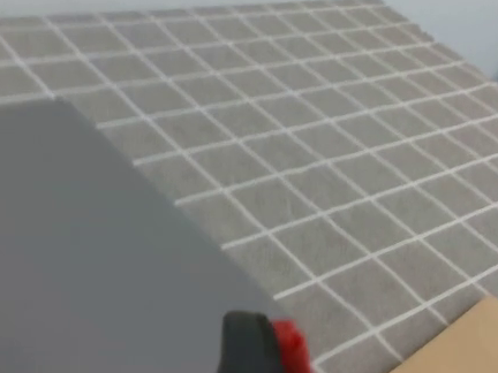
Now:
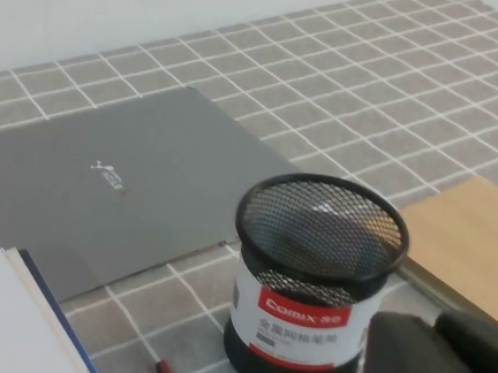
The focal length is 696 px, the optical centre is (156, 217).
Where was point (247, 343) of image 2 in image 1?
out of view
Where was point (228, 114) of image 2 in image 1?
[124, 153]
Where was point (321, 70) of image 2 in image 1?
[249, 96]
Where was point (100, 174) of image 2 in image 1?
out of view
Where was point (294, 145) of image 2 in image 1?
[227, 219]
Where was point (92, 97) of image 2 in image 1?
out of view
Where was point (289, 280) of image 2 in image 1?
out of view
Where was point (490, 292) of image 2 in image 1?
out of view
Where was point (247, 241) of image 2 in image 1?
out of view
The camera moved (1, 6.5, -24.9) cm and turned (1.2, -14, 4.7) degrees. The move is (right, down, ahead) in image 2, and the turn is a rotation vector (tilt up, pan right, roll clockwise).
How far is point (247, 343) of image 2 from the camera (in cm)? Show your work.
Same point in image 1: out of view, so can't triangulate
Depth ≈ 39.7 cm
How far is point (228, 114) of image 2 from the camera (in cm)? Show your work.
Same point in image 1: (124, 153)
Lens distortion: small
With the camera's turn undone = (124, 153) rotated by (-1.2, 14, -4.7) degrees = (291, 163)
Disparity in x = 291 − 228 = 63 px
Pixels from centre = 291 − 156 = 135 px
Depth = (focal length × move right − pixels from centre × move ahead) / disparity = (696 × 1 − 135 × (-24.9)) / 63 = (696 − (-3361.5)) / 63 = 4057.5 / 63 = 64.4 cm
